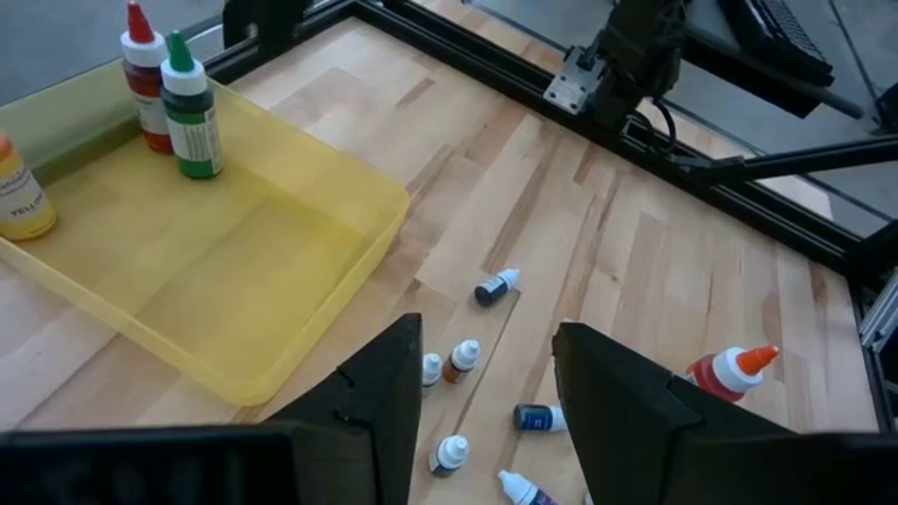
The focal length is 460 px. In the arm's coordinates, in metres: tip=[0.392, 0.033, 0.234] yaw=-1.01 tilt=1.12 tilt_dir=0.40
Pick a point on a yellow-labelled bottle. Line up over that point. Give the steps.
Yellow-labelled bottle: at (11, 190)
Spot straight below the gripper: below the picture
Gap right in the picture ~ -0.247 m
Gap up in the picture ~ 0.162 m
Picture right, in the arm's axes = (cos(yaw), sin(yaw)) = (cos(-1.01), sin(-1.01)) = (0.532, -0.847)
Picture up, in the arm's axes = (-sin(yaw), cos(yaw)) = (0.847, 0.532)
Move = gap right * picture right + gap up * picture up = -0.247 * (0.532, -0.847) + 0.162 * (0.847, 0.532) = (0.006, 0.295) m
Goal = tip + move = (0.392, 0.033) + (0.006, 0.295) = (0.398, 0.328) m
Length of the move = sqrt(0.006**2 + 0.295**2) = 0.295 m
Lined up before the move (within 0.02 m)? 0.295 >= 0.02, so no
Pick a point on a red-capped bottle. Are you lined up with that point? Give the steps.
Red-capped bottle: at (145, 70)
Spot straight below the gripper: below the picture
Gap right in the picture ~ -0.206 m
Gap up in the picture ~ 0.260 m
Picture right, in the arm's axes = (cos(yaw), sin(yaw)) = (cos(-1.01), sin(-1.01)) = (0.532, -0.847)
Picture up, in the arm's axes = (-sin(yaw), cos(yaw)) = (0.847, 0.532)
Move = gap right * picture right + gap up * picture up = -0.206 * (0.532, -0.847) + 0.260 * (0.847, 0.532) = (0.111, 0.313) m
Goal = tip + move = (0.392, 0.033) + (0.111, 0.313) = (0.503, 0.346) m
Length of the move = sqrt(0.111**2 + 0.313**2) = 0.332 m
Lined up (within 0.02 m)? 0.332 >= 0.02, so no
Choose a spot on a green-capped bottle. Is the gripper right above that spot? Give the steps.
Green-capped bottle: at (190, 110)
Spot straight below the gripper: below the picture
Gap right in the picture ~ -0.170 m
Gap up in the picture ~ 0.243 m
Picture right, in the arm's axes = (cos(yaw), sin(yaw)) = (cos(-1.01), sin(-1.01)) = (0.532, -0.847)
Picture up, in the arm's axes = (-sin(yaw), cos(yaw)) = (0.847, 0.532)
Move = gap right * picture right + gap up * picture up = -0.170 * (0.532, -0.847) + 0.243 * (0.847, 0.532) = (0.115, 0.273) m
Goal = tip + move = (0.392, 0.033) + (0.115, 0.273) = (0.507, 0.306) m
Length of the move = sqrt(0.115**2 + 0.273**2) = 0.296 m
Lined up (within 0.02 m)? 0.296 >= 0.02, so no
